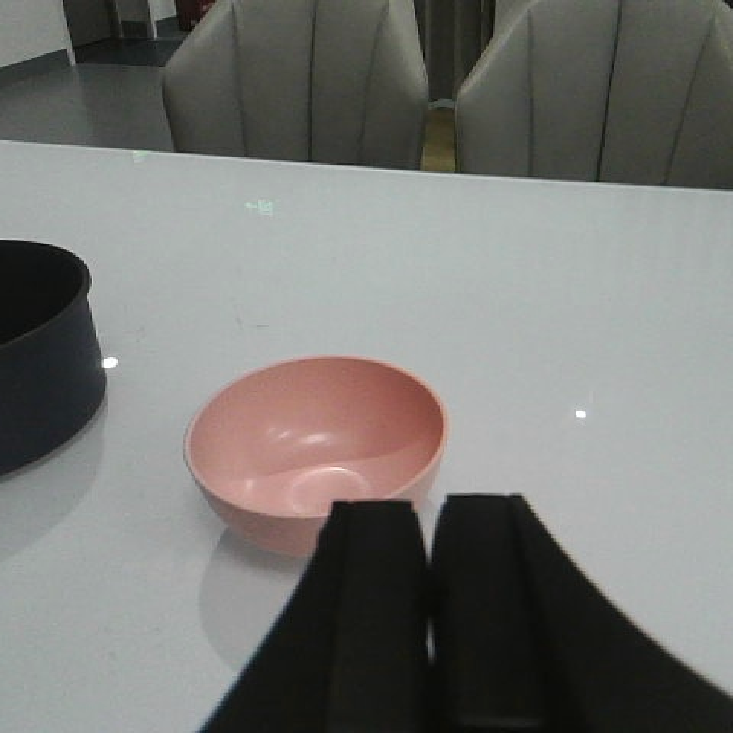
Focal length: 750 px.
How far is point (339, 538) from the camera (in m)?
0.107
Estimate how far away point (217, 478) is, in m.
0.393
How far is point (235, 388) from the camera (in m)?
0.416
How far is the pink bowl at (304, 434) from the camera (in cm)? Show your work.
Physical size ≈ 13.3 cm
Edge pixels: (205, 497), (432, 393)
Size in the image = √((432 - 205)² + (497 - 393)²) = 250 px
Depth = focal length × physical size / size in the image = 750 × 13.3 / 250 = 39.9 cm
